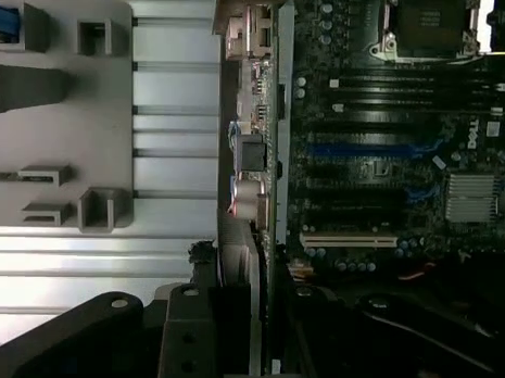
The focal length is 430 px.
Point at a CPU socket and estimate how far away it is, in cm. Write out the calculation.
Pixel: (429, 10)
Endpoints: (380, 19), (476, 19)
Size in pixels = 476 − 380 = 96 px
True size ≈ 8.3 cm
Depth = focal length × true size / size in pixels = 430 × 8.3 / 96 = 37.2 cm
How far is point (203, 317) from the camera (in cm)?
9.4
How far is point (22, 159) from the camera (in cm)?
39.4
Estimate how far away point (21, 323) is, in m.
0.422
